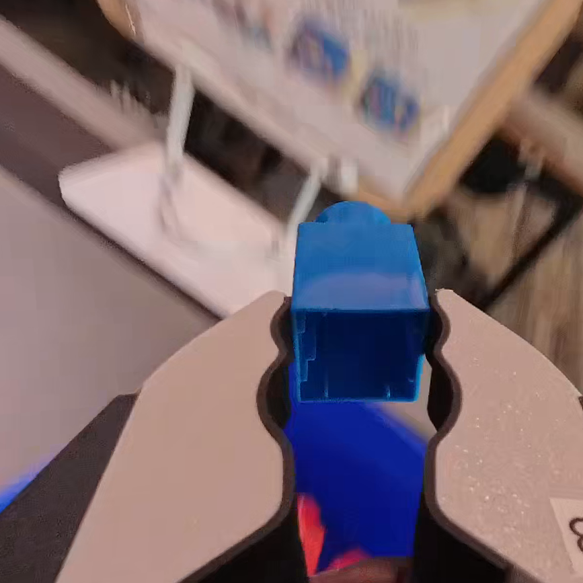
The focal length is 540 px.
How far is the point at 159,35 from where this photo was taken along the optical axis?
452 millimetres

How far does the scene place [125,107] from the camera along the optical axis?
6.546 feet

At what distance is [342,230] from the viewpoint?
0.144 meters

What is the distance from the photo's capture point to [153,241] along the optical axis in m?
0.522

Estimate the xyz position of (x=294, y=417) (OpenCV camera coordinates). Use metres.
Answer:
(0.004, 0.087, 0.369)

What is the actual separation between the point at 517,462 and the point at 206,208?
54.1 centimetres

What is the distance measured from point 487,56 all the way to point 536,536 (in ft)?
1.291

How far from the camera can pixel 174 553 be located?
0.223 feet

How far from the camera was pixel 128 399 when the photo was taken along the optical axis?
0.096m

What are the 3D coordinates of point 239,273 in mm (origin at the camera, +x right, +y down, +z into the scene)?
(-47, -16, 543)

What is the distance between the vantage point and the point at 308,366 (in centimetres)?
13.4

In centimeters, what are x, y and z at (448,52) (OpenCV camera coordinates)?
(11.6, -17.1, 39.3)

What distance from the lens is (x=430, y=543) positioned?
71 mm

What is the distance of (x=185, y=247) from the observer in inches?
21.09
